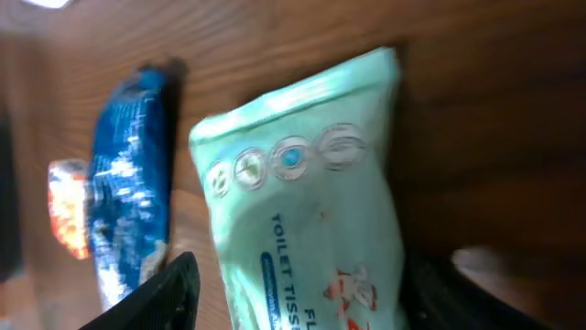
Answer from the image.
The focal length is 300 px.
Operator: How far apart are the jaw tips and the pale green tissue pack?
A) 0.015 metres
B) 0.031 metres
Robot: B)
